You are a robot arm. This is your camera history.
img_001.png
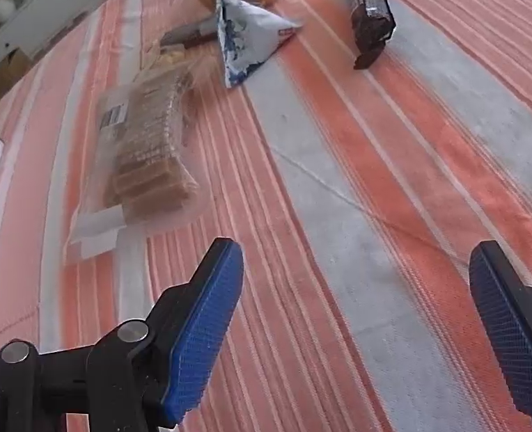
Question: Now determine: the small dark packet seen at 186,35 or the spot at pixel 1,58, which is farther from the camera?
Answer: the spot at pixel 1,58

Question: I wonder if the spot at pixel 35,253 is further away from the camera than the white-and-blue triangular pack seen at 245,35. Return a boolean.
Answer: true

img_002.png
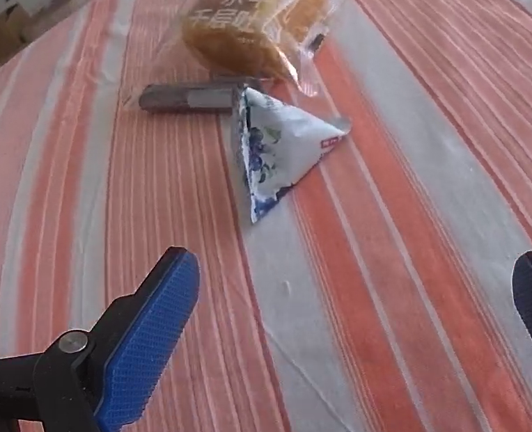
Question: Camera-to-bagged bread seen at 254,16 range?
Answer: about 212 mm

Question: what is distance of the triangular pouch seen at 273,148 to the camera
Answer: about 185 mm

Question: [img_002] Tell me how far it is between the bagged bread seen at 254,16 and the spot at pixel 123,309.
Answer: about 175 mm

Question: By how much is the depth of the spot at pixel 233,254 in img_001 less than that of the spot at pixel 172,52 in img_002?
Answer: 199 mm

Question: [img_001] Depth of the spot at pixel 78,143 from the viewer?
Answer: about 344 mm

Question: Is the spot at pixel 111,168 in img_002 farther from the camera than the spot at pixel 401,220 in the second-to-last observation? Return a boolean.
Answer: true

